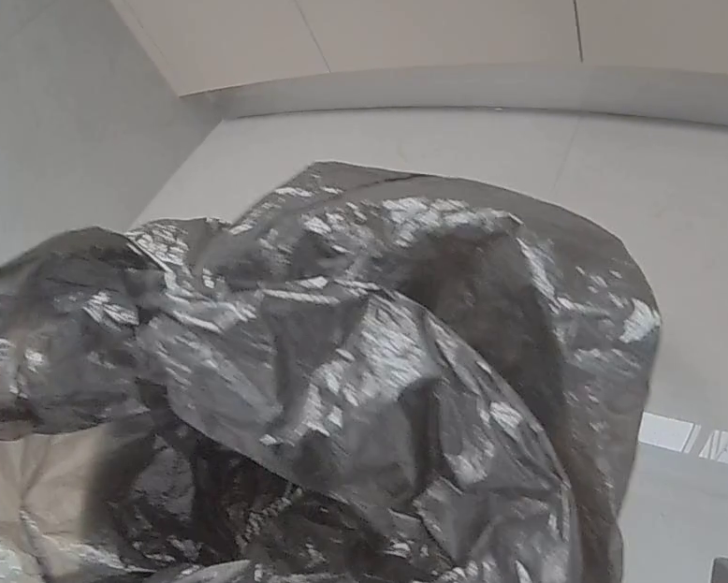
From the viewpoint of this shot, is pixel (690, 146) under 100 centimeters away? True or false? True.
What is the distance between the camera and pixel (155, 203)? 94.4 centimeters.
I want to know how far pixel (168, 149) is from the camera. 96.3 centimeters.
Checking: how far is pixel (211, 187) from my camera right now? 88.0 centimeters.
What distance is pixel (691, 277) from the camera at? 40.0 centimeters.
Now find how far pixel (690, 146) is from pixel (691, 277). 20.9 centimeters.
